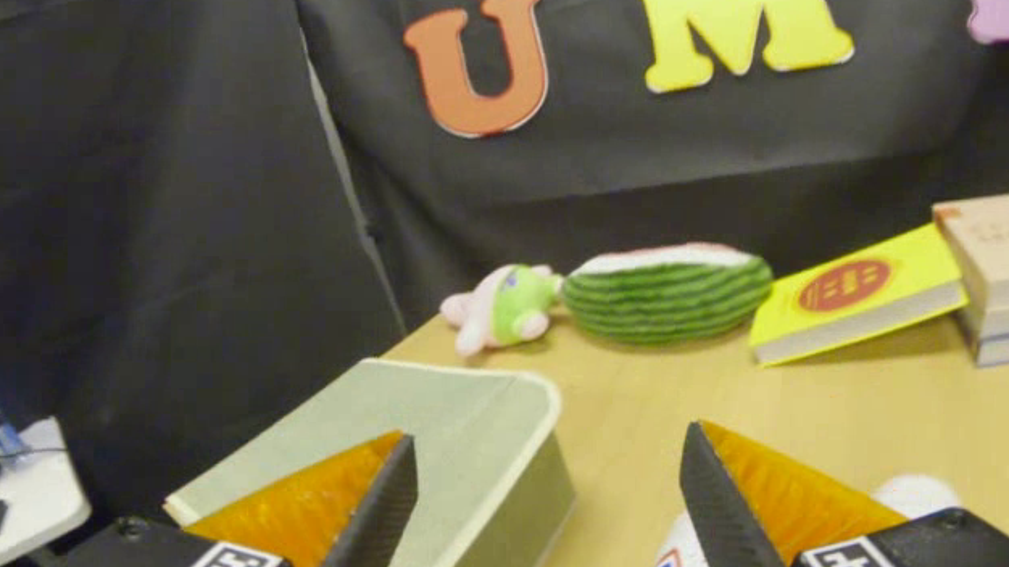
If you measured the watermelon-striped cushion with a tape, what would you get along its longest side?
I'd say 29.6cm.
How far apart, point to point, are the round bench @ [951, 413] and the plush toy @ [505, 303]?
Straight line: 62.5cm.
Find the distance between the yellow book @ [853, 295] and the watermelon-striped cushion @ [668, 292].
Just about 23.9cm.
